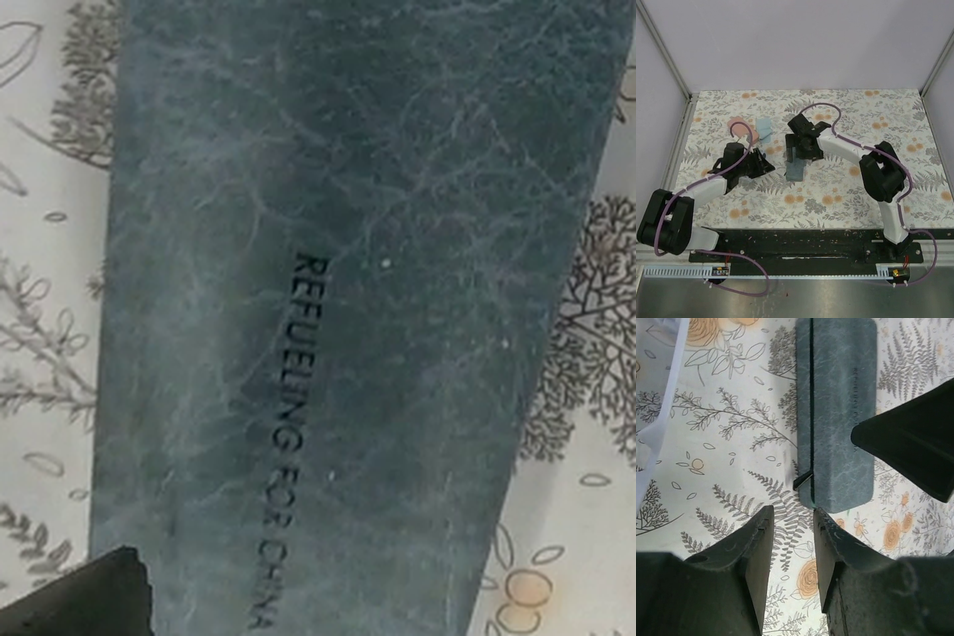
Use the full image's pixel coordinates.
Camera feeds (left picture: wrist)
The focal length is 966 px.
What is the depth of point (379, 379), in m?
0.141
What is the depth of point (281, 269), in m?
0.135
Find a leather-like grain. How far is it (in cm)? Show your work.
Location: (347, 274)
Edge pixels: (101, 309), (528, 405)
Apparent size = √((528 - 101)² + (405 - 309)²) = 438 px
True size ≈ 6.4 cm
Distance from the camera = focal length × true size / apparent size = 966 × 6.4 / 438 = 14.1 cm
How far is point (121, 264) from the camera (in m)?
0.138
